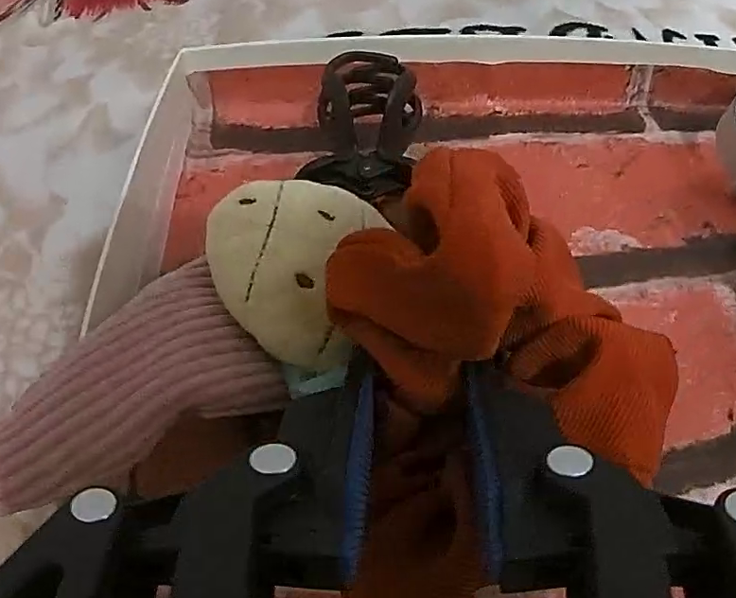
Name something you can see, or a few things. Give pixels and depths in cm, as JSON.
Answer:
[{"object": "orange scrunchie", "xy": [462, 294], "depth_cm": 10.1}, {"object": "white tray", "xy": [134, 181], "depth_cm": 17.0}, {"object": "cream turtle-looking plush clip", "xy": [274, 267], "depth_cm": 12.7}]

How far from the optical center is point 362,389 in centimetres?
10.2

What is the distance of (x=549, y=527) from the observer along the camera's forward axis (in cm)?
7.2

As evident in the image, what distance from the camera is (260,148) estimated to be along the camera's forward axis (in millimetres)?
224

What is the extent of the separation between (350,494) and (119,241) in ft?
0.37

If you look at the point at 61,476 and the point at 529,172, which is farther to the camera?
the point at 529,172

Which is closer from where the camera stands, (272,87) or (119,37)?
(272,87)

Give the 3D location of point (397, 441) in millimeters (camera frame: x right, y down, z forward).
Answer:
(5, 27, 109)

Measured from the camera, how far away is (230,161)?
21.9 cm

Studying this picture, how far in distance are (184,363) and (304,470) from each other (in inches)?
2.00

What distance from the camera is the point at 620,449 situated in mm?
103

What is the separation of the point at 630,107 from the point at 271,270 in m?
0.20

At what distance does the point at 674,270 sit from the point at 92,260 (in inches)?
8.04

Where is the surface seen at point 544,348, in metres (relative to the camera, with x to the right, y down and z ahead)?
(0.035, 0.011, 0.115)

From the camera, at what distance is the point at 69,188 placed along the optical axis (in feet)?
0.70

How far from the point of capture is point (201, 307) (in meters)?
0.13

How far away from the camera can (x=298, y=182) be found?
0.470 ft

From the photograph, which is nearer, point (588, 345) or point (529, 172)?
point (588, 345)
